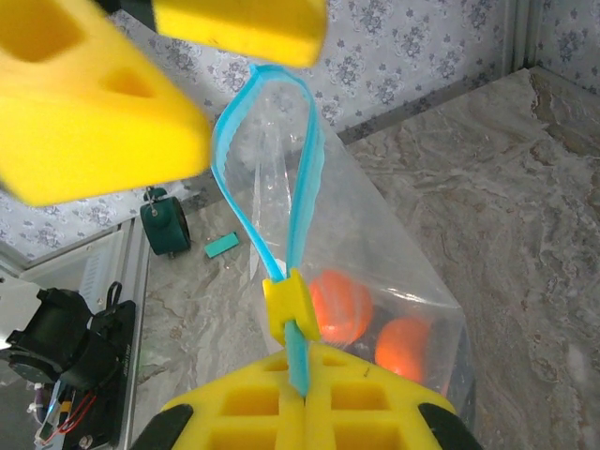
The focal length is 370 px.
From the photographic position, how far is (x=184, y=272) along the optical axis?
0.557 m

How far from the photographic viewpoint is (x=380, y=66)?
0.614 metres

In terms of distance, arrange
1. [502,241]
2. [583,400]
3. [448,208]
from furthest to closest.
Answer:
[448,208], [502,241], [583,400]

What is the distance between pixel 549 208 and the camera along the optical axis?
42.1 cm

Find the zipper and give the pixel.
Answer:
[308,187]

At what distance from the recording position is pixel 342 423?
0.059 meters

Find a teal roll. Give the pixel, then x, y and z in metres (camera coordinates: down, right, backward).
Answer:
(164, 230), at (0.007, -0.203, -0.542)

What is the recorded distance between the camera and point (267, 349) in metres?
0.423

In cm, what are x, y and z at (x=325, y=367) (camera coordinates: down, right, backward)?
(3.0, 0.5, -7.8)

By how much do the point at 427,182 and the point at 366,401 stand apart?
479 millimetres

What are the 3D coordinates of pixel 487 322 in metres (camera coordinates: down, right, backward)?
(0.097, 0.185, -0.361)

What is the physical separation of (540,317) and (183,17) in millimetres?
389

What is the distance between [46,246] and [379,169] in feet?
2.127

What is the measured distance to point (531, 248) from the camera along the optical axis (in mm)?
397

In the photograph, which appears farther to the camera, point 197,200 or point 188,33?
point 197,200

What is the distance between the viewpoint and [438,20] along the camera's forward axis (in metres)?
0.584

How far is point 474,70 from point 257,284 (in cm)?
54.5

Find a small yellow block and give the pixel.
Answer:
(289,302)

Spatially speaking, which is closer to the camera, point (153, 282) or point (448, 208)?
point (448, 208)

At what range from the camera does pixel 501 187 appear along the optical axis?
463mm
